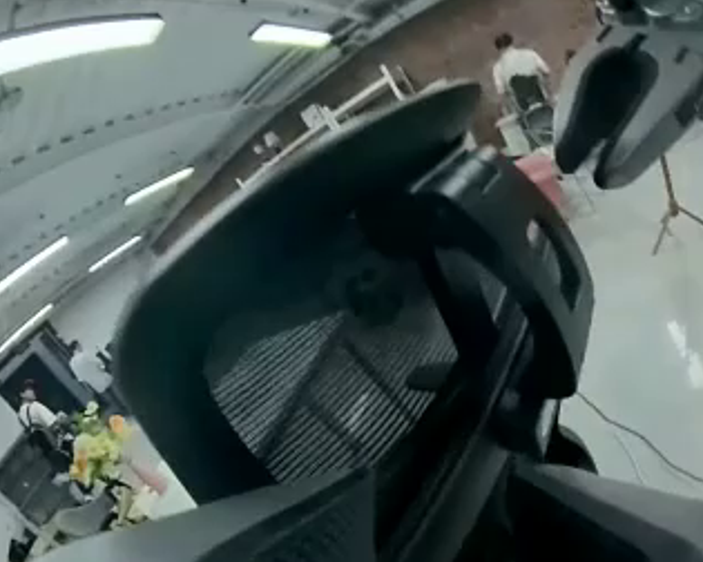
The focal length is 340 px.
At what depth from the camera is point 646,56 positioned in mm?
146

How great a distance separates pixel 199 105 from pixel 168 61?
1223 millimetres

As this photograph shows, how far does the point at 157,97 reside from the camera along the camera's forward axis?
316.9 centimetres

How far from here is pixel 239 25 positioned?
2817 mm

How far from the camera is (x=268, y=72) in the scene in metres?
4.07

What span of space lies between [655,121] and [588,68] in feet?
0.24

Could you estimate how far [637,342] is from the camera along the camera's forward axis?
109.4 centimetres

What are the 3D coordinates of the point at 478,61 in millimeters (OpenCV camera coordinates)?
(1523, -2927, 3791)

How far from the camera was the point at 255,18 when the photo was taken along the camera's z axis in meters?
2.84

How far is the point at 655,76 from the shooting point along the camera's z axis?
0.14 meters

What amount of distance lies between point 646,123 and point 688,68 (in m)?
0.05

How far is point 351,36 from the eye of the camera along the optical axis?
12.875ft

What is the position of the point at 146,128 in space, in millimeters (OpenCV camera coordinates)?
(-2225, -1617, 3335)

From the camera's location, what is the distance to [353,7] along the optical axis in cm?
340.9

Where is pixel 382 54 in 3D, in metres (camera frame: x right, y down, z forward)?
(0.307, -3.111, 4.195)
